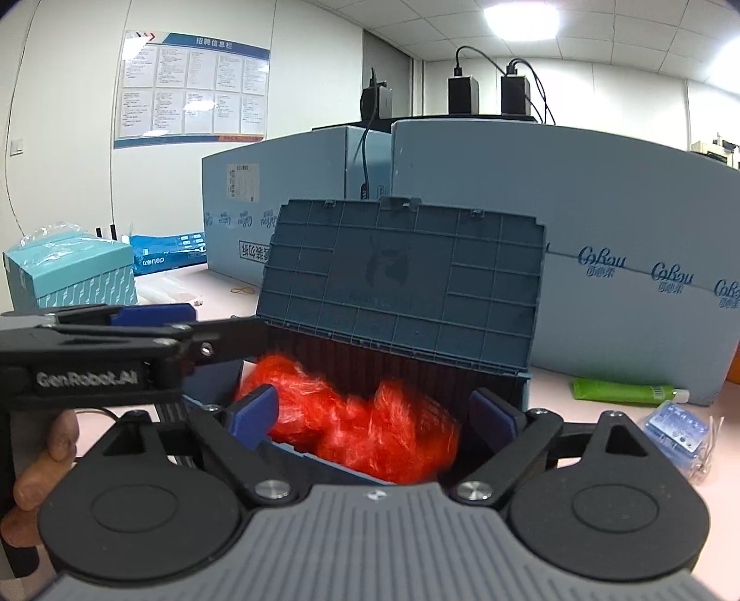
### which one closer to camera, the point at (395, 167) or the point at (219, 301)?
point at (395, 167)

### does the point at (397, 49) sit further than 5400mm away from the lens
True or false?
False.

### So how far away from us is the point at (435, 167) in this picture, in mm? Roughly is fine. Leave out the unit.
370

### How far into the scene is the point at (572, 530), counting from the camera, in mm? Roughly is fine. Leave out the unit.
40

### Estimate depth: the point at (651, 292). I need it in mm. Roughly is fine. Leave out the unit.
274

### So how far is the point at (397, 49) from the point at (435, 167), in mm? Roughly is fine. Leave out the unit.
4103

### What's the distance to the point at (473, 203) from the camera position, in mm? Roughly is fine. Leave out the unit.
359

